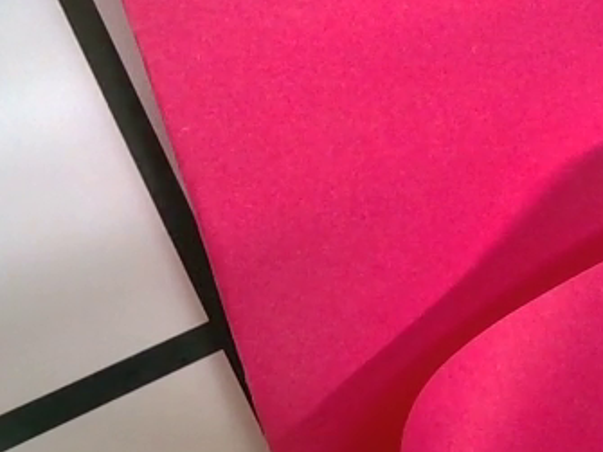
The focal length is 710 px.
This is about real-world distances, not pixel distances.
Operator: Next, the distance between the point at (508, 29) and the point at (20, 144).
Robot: About 7.1 cm.
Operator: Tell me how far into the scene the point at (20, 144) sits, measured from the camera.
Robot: About 9.2 cm.
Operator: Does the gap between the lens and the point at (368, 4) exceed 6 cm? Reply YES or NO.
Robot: YES.
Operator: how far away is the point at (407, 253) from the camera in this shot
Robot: About 9.9 cm.
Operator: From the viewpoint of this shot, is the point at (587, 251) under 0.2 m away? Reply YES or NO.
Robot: YES.
